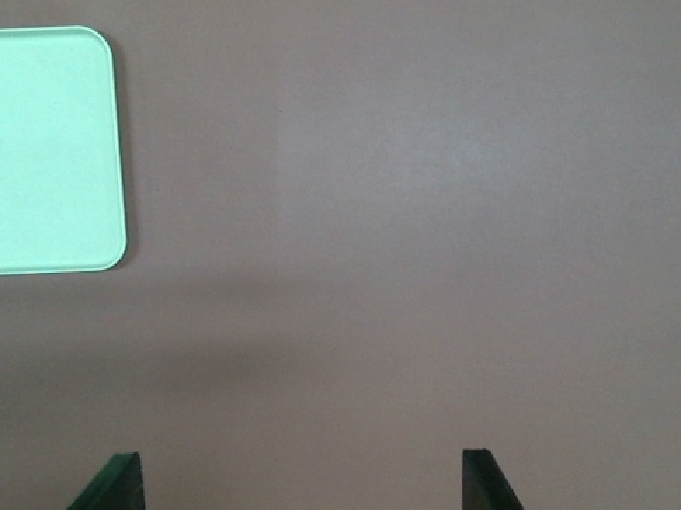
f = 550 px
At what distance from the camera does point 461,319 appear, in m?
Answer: approximately 0.626 m
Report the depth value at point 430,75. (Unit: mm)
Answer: approximately 600 mm
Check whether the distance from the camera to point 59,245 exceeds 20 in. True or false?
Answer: true
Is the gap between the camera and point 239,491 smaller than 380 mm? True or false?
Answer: false
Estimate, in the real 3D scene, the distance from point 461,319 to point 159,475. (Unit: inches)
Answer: approximately 15.8 in
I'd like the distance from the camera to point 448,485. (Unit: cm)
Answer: approximately 64.5 cm
